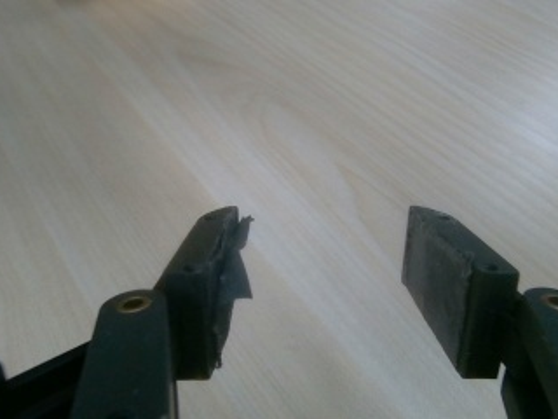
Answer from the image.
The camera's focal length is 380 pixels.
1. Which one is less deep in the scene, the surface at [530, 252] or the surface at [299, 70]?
The surface at [530, 252].
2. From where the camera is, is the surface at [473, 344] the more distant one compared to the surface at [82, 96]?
No.
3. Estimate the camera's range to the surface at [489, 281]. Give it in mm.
Around 69 mm.
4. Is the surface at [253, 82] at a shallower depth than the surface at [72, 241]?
No.
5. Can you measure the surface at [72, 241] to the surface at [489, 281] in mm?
Around 203 mm.
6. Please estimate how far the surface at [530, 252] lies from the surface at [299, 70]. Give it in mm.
Around 186 mm.
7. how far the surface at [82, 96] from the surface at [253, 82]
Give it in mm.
Around 119 mm.
